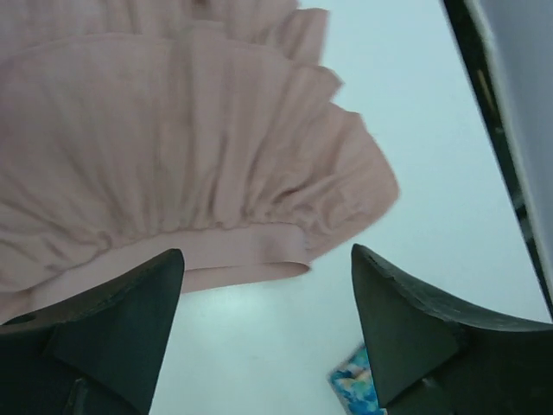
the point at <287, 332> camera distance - 15.5 in.
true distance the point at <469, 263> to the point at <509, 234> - 3.6 in.
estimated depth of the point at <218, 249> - 12.7 in.
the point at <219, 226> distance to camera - 12.9 in.
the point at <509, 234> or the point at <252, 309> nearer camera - The point at <252, 309>.
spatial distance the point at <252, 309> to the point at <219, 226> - 4.4 in.
